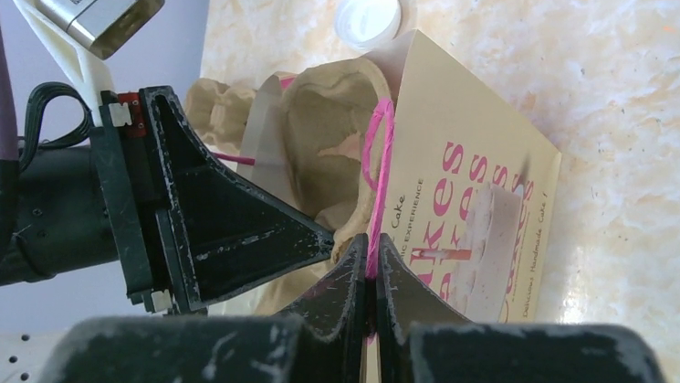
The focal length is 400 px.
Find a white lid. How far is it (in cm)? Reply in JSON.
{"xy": [368, 15], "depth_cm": 53.5}
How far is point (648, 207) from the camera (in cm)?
34.5
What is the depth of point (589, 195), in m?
0.373
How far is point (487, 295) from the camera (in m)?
0.262
